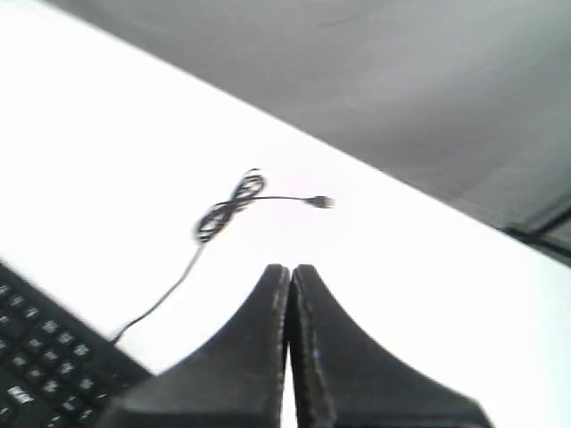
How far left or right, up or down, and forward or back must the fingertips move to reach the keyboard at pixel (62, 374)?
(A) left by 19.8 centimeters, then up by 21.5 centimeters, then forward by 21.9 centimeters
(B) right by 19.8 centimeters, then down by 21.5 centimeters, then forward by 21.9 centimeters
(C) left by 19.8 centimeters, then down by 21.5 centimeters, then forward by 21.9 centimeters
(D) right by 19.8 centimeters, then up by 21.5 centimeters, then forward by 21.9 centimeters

C

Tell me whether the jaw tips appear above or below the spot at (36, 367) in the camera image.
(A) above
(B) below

A

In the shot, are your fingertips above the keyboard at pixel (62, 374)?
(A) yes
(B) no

A

